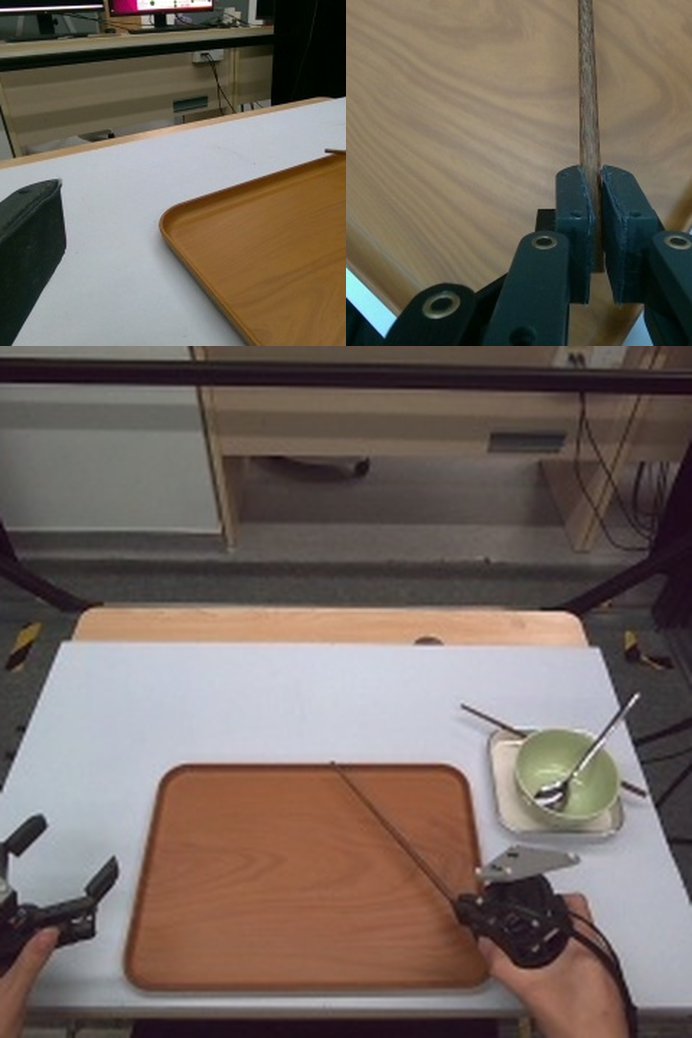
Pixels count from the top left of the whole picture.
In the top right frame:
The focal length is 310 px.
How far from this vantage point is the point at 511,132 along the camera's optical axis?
15.4 cm

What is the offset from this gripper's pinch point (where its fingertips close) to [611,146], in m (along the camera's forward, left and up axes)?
(0.030, -0.018, 0.019)

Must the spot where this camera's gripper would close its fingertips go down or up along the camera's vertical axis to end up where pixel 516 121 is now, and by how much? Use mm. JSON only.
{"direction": "up", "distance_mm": 31}

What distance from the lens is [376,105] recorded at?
0.578 feet

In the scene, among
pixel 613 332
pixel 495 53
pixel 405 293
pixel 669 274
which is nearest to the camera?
pixel 669 274

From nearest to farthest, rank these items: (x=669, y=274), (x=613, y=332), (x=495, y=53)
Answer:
(x=669, y=274), (x=613, y=332), (x=495, y=53)

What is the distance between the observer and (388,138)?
16.7 cm

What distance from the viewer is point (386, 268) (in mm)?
145

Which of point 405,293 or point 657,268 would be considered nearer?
point 657,268

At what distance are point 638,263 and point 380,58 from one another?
178 millimetres

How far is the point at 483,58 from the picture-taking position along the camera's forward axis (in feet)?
0.566

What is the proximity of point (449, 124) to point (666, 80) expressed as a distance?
0.361 ft

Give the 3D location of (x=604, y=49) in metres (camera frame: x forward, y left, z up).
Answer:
(0.159, -0.045, 0.065)

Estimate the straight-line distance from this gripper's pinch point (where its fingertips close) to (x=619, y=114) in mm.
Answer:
54

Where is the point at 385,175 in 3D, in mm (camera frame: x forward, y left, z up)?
(161, 63, -1)

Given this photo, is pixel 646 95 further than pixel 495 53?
No

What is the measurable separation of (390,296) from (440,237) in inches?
1.19

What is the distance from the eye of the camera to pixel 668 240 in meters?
0.066

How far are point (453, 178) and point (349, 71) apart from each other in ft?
0.307

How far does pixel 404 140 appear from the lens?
0.541 feet

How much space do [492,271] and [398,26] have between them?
152mm

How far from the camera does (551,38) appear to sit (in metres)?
0.168

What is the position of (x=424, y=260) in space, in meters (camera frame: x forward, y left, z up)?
(0.143, 0.040, -0.038)

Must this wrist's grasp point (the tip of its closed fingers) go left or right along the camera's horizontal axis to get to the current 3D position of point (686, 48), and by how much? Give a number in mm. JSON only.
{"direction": "right", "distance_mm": 60}

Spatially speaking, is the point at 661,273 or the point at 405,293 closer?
the point at 661,273

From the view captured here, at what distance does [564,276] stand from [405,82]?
0.501 feet

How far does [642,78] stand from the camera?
0.148 metres
